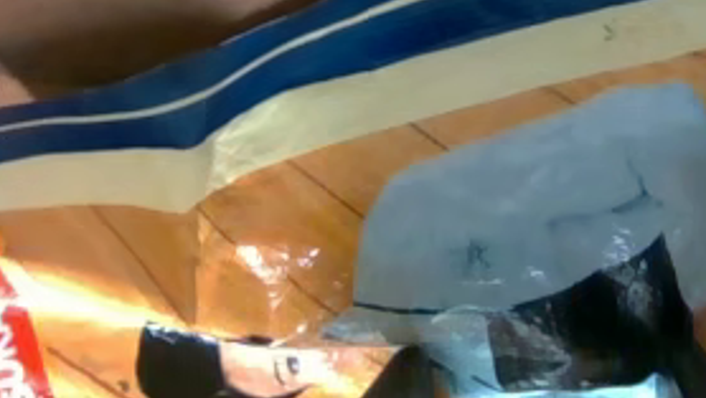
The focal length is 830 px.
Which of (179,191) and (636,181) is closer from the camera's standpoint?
(636,181)

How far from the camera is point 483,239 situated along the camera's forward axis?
0.090m

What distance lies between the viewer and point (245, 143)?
0.328 ft

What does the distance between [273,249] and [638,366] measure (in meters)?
0.043

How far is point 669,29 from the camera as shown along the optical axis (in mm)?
80

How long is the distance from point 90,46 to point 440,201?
56 millimetres

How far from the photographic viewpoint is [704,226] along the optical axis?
82 mm

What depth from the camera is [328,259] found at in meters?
0.097

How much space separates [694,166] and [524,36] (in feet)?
0.074

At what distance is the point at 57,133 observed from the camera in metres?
0.108

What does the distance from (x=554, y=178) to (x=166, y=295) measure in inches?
1.87

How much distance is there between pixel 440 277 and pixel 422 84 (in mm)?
21

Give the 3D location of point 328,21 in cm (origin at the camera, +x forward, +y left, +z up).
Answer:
(10.0, 0.3, 2.1)

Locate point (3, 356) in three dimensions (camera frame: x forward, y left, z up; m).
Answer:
(0.111, 0.040, -0.018)

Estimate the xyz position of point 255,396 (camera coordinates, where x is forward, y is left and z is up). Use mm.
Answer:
(105, 11, -23)

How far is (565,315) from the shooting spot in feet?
0.289

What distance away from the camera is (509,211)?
88 mm

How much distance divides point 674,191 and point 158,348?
0.206 feet

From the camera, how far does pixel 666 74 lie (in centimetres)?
8.1
